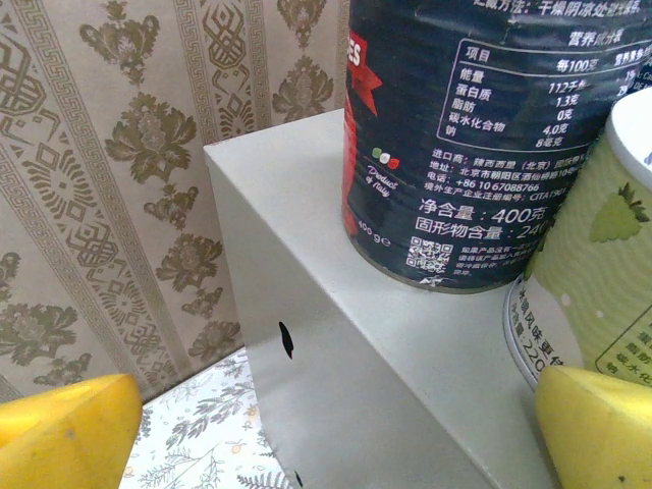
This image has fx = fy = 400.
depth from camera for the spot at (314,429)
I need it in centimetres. ~21.2 centimetres.
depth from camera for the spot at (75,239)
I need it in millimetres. ~310 millimetres.
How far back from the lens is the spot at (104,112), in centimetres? ~27.3 centimetres.
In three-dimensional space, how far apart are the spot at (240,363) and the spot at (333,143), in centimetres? ~37.5 centimetres.
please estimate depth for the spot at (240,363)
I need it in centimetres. ~49.1 centimetres.
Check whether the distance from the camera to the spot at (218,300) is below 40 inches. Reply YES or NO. YES.
